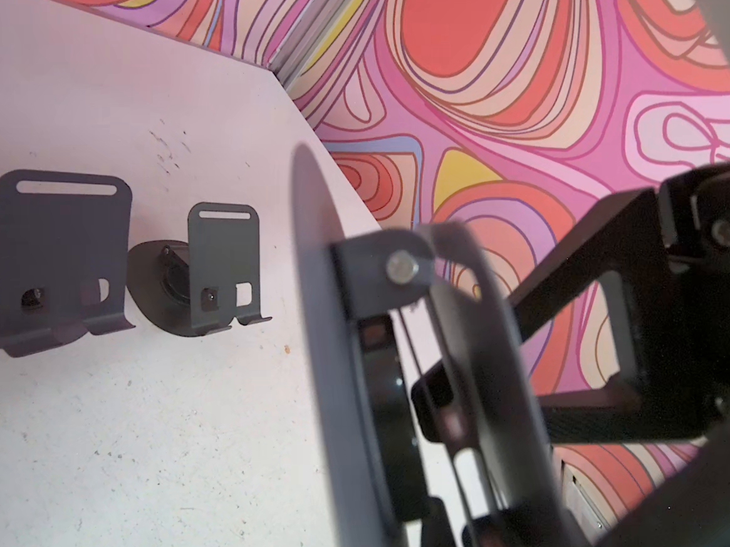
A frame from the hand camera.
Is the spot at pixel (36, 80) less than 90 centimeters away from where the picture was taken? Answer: yes
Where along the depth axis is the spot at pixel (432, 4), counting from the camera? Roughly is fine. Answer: 63 centimeters
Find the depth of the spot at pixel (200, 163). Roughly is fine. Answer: 44 centimeters
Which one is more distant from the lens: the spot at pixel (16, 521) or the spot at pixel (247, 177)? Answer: the spot at pixel (247, 177)
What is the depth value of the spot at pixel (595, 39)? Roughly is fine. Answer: 53 centimeters
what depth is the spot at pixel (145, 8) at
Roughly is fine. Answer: 53 centimeters
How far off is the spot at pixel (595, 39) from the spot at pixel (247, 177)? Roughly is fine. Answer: 47 centimeters
